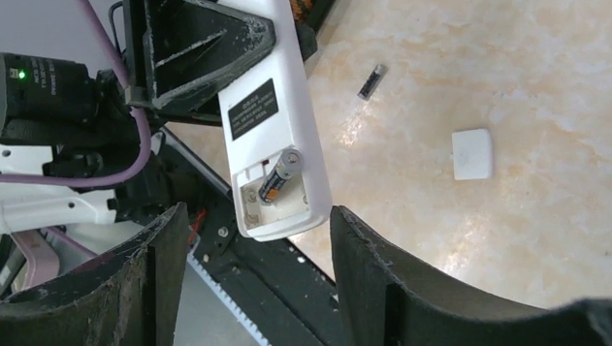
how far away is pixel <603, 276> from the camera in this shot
It's about 14.8 inches away.
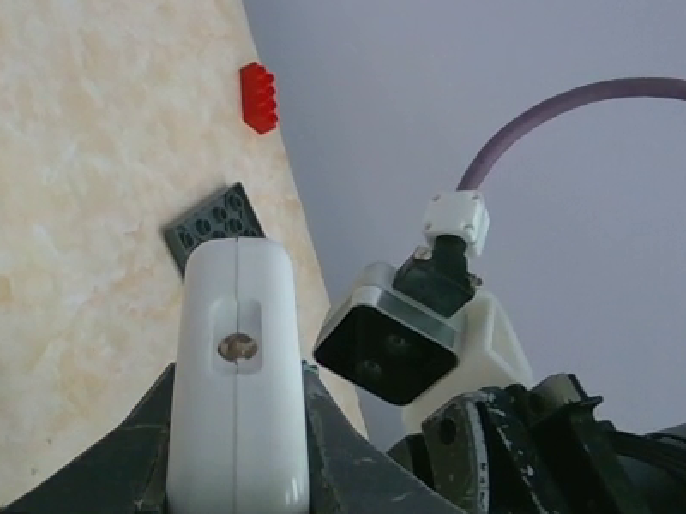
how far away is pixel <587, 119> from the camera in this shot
It's about 29.4 inches away.
